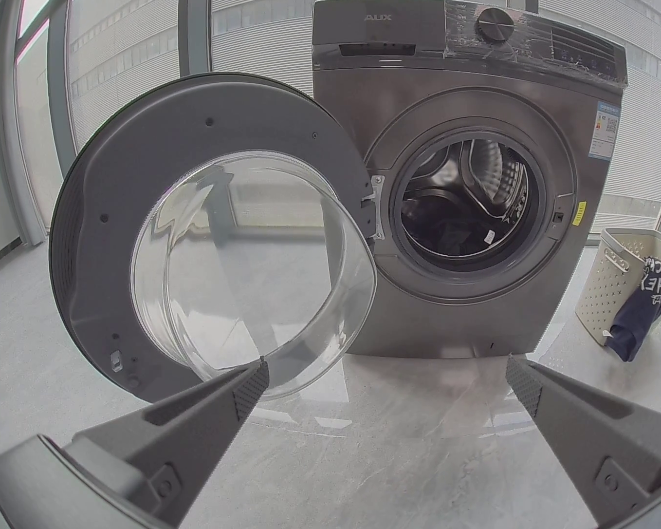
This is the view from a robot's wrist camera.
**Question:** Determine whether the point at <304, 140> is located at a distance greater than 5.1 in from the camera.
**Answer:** yes

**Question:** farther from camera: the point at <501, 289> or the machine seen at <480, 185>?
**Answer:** the machine seen at <480, 185>

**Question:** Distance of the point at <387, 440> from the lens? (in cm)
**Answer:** 52.8 cm

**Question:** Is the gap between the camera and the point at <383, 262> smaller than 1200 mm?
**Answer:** yes

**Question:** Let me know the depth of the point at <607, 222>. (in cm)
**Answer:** 99.6 cm

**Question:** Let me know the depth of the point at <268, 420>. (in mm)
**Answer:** 606 mm

